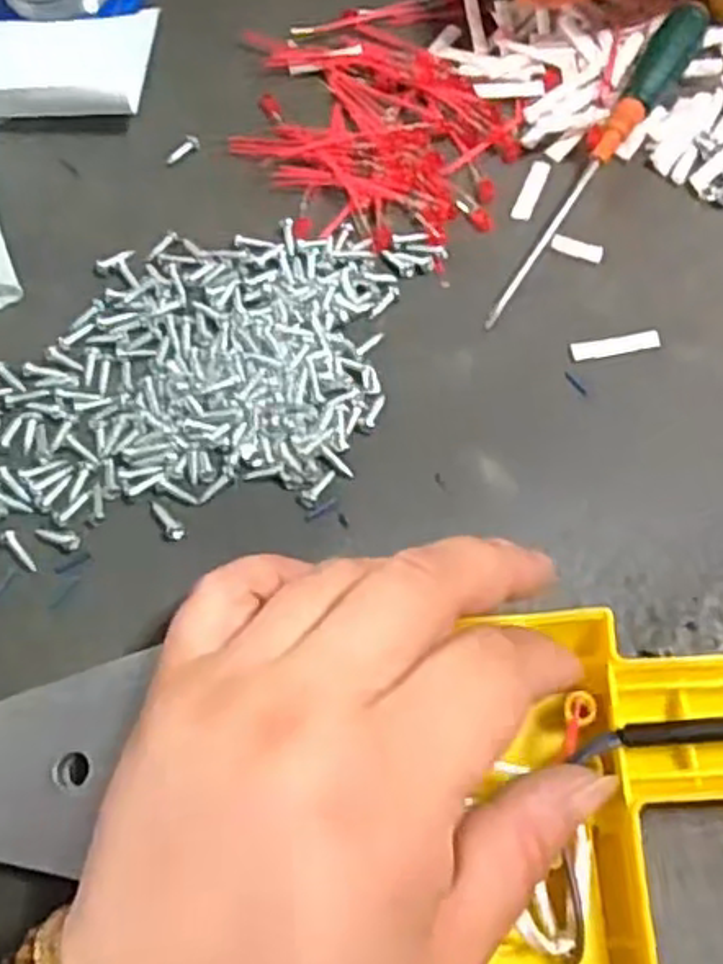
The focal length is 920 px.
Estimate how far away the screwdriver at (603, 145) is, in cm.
32.3
